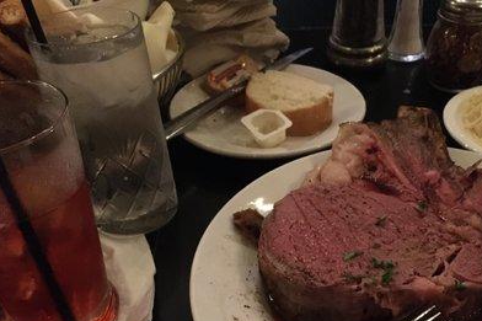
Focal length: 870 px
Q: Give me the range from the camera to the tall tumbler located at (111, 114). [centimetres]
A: The estimated depth of the tall tumbler located at (111, 114) from the camera is 56.7 centimetres.
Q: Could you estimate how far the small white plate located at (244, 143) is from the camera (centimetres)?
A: Seen from the camera, the small white plate located at (244, 143) lies at a depth of 68.4 centimetres.
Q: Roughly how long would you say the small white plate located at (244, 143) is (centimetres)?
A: Measured along its longest side, the small white plate located at (244, 143) is about 15.7 centimetres.
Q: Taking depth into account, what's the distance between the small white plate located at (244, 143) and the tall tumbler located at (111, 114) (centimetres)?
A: Measured in 3D, the distance from the small white plate located at (244, 143) to the tall tumbler located at (111, 114) is 14.1 centimetres.
